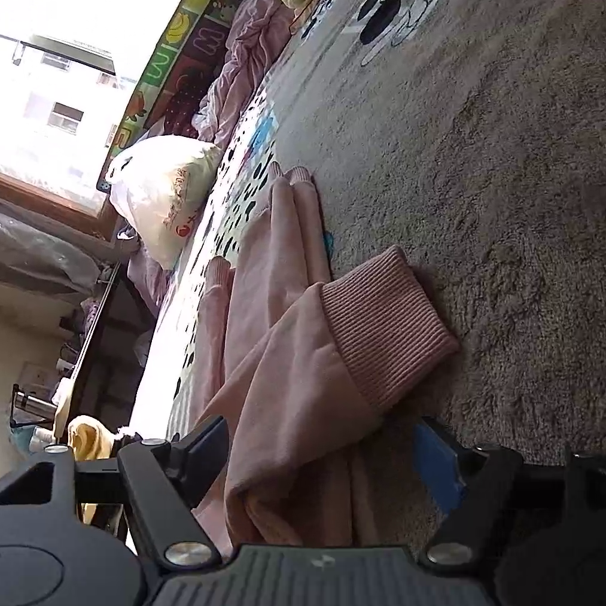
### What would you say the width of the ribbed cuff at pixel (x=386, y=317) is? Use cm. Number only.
3.9

